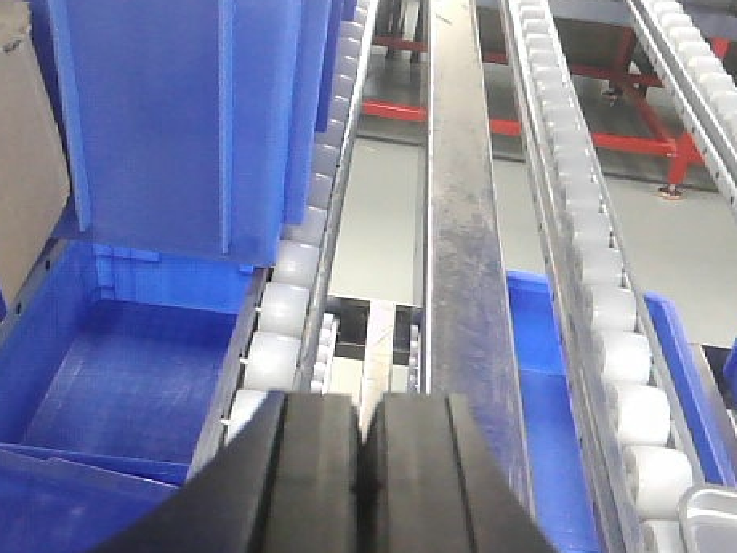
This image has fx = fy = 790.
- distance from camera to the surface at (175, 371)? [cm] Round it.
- approx. 103 centimeters
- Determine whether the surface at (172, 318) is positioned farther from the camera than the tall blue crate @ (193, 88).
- yes
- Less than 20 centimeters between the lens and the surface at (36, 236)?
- no
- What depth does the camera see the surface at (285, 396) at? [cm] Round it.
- approx. 11 centimeters
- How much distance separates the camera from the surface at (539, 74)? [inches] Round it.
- approx. 26 inches
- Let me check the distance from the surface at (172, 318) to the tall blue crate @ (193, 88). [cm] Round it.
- approx. 79 centimeters
